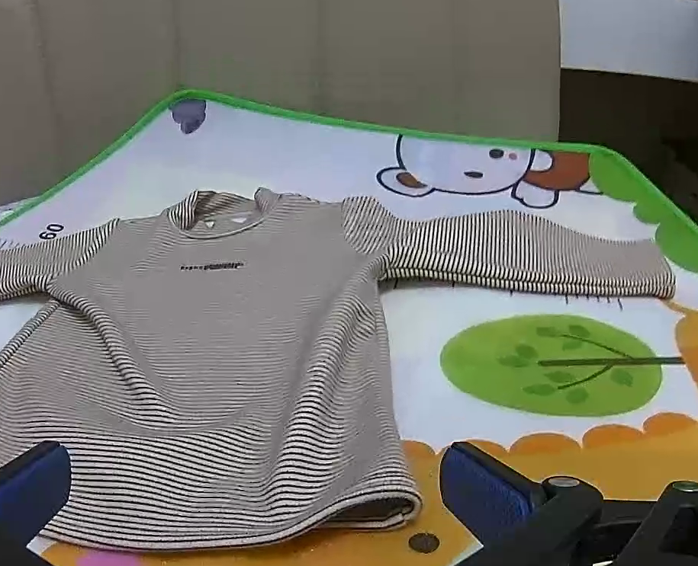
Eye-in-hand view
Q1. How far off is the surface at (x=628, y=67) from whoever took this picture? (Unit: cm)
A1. 75.6 cm

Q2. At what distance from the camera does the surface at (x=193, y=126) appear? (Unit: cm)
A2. 67.0 cm

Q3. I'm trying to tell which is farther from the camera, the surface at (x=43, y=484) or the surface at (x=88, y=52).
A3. The surface at (x=88, y=52)

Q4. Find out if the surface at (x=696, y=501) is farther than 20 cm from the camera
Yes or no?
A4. No

